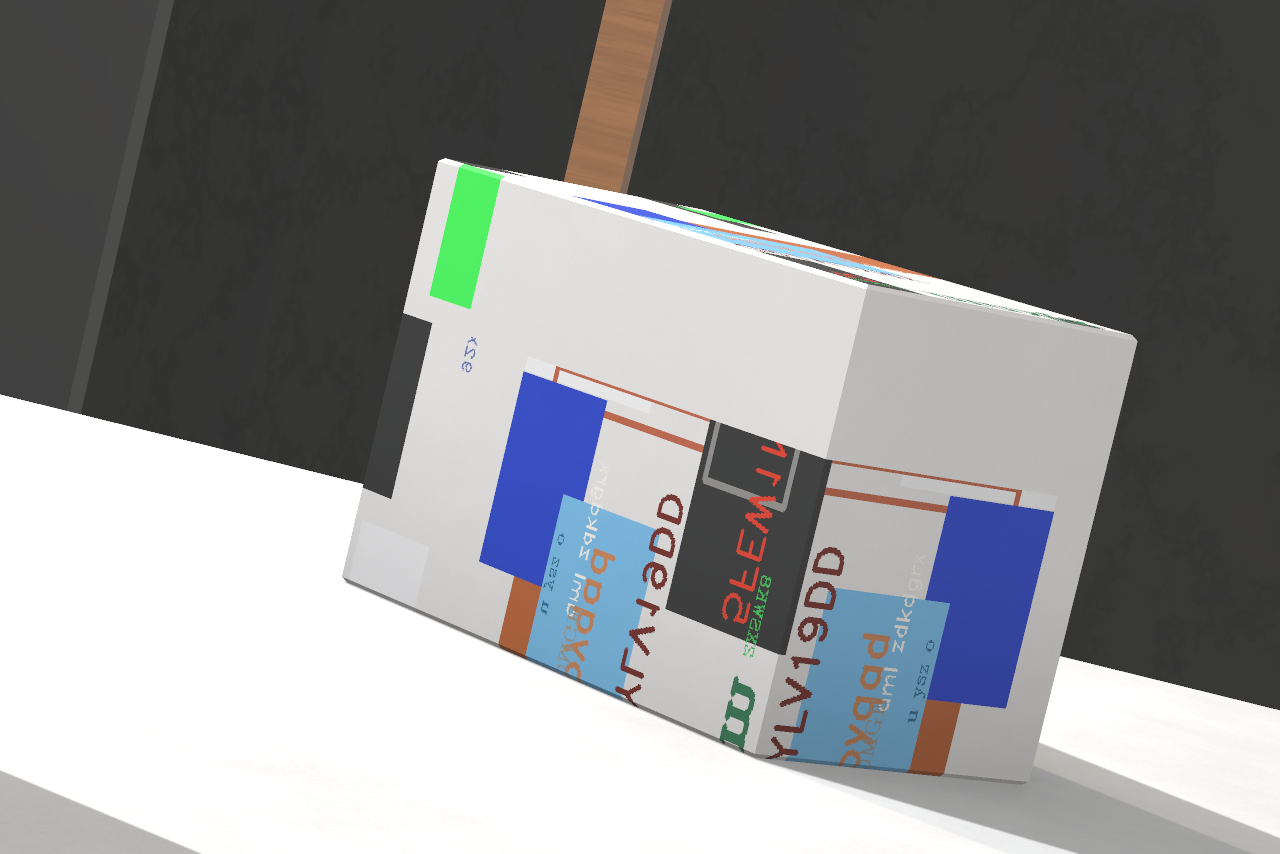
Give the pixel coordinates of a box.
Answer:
(738, 475)

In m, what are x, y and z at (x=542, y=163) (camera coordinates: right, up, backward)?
(-0.102, 0.276, -4.921)

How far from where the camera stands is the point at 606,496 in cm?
80.0

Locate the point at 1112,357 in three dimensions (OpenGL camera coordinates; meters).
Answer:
(0.080, 0.012, -0.794)

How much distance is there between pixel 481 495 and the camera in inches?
32.56

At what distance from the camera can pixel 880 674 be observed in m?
0.777

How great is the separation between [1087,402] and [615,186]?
229.0 cm

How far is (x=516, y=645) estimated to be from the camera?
2.672 feet

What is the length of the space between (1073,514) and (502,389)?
0.342 feet

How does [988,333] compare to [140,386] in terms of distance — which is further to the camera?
[140,386]

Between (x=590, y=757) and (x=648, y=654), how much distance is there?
0.203 ft

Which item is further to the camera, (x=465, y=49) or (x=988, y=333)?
(x=465, y=49)

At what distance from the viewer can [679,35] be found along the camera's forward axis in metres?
4.770

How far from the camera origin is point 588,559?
2.632 ft

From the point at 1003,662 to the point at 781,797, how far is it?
7.5cm

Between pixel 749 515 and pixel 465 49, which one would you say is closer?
pixel 749 515

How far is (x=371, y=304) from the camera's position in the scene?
5.129m

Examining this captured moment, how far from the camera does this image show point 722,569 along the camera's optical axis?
775mm
